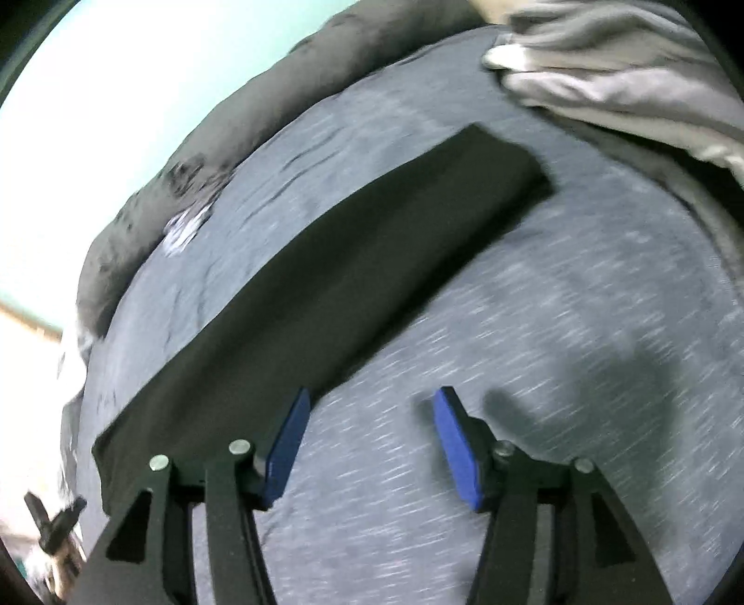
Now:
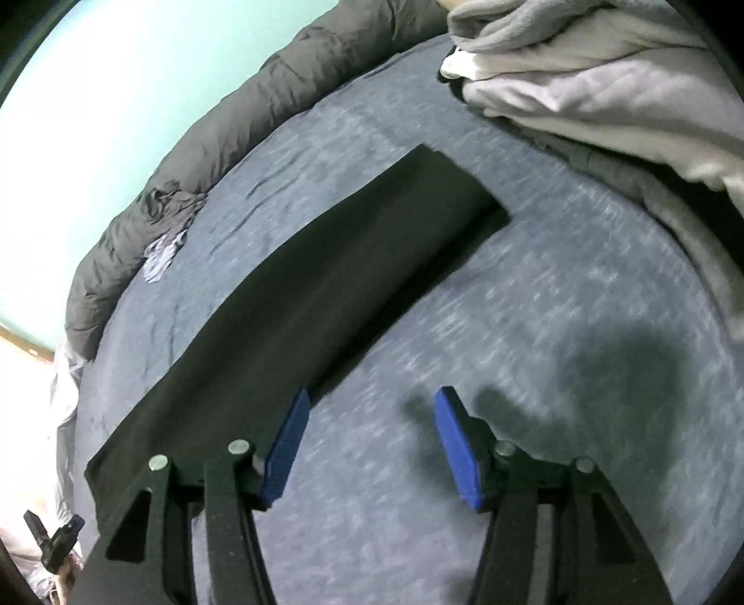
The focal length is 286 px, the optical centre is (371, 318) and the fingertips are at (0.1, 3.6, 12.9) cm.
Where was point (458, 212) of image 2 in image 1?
[509, 183]
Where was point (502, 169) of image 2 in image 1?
[546, 149]
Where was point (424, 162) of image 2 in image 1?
[478, 138]
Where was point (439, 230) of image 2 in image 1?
[490, 199]
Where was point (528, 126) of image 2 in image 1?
[566, 115]
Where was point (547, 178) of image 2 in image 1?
[584, 159]
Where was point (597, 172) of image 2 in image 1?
[626, 157]
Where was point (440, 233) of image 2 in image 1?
[491, 202]
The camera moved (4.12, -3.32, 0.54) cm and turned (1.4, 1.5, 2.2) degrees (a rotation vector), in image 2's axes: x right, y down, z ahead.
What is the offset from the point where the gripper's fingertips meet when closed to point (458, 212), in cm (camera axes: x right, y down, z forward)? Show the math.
Match in image 1: (509, 183)
Lens distortion: too large to triangulate
Estimated depth ≈ 17.5 cm
Right of the camera ≈ 5.7 cm
Down from the camera ≈ -7.0 cm
From the fingertips = (right, down, depth) - fingertips = (5.7, -7.0, 17.5) - (0.1, 3.6, 12.9) = (5.6, -10.6, 4.6) cm
Would closing now pinch that exact spot? no
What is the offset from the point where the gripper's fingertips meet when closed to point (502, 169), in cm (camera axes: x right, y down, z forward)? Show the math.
Match in image 1: (546, 149)
Lens distortion: too large to triangulate
Estimated depth ≈ 20.2 cm
Right of the camera ≈ 11.2 cm
Down from the camera ≈ -12.7 cm
From the fingertips = (right, down, depth) - fingertips = (11.2, -12.7, 20.2) - (0.1, 3.6, 12.9) = (11.1, -16.3, 7.3) cm
Would closing now pinch that exact spot? no
